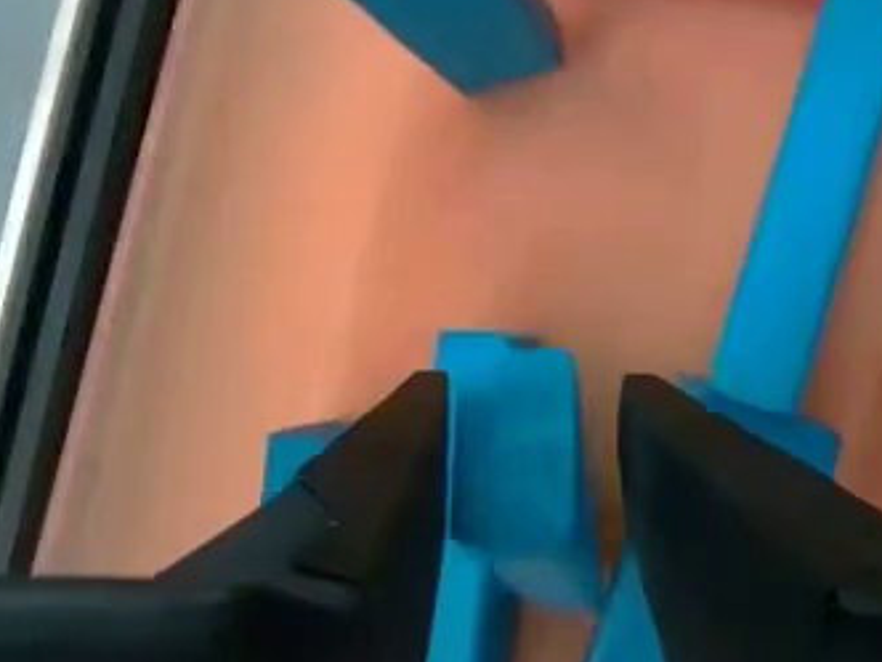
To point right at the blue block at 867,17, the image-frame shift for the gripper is up.
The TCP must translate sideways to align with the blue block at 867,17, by 5.3 cm to the right.
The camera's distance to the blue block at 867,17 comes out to 13.2 cm.
